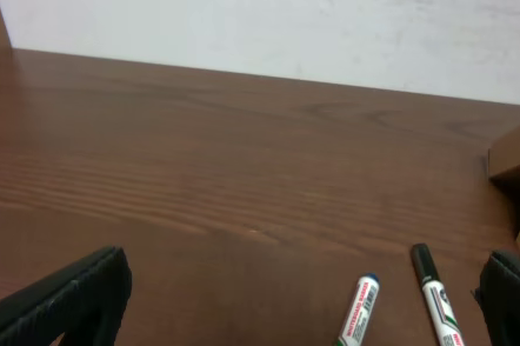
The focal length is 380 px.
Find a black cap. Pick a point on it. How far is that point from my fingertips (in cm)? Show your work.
Where the fingertips would meet: at (298, 270), depth ~ 9.5 cm
Black cap: at (424, 264), depth ~ 29.9 cm
Forward = object depth - fingertip depth = 29.9 - 9.5 = 20.4 cm
Right of the fingertips ~ 9.6 cm
Down from the fingertips ~ 6.8 cm
Total distance = sqrt(forward**2 + right**2 + down**2) = sqrt(20.4**2 + 9.6**2 + 6.8**2) = 23.5 cm
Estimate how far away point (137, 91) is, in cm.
55.1
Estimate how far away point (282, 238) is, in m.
0.331
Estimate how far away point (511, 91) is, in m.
0.601
